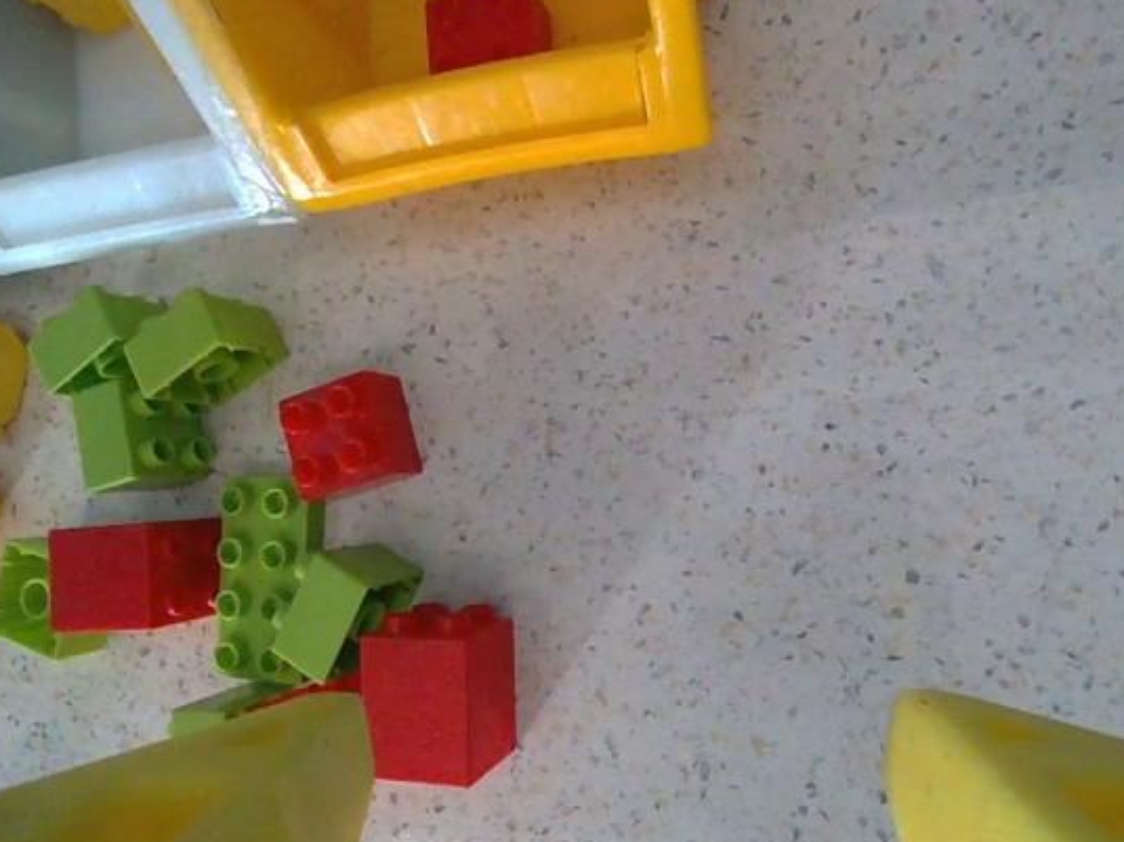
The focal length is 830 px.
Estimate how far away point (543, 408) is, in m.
0.242
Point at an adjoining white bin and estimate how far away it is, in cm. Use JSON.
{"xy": [30, 200], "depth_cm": 24.6}
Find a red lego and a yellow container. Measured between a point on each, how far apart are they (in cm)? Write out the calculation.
Red lego: at (440, 677), depth ≈ 21.3 cm
Yellow container: at (301, 9), depth ≈ 23.1 cm
Offset in the image plane ≈ 18.9 cm
Depth offset = 23.1 − 21.3 = 1.8 cm
Straight-line distance = √(offset in the image plane² + depth offset²) = √(18.9² + 1.8²) = 19.0 cm
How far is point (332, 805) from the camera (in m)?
0.082
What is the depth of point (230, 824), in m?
0.063
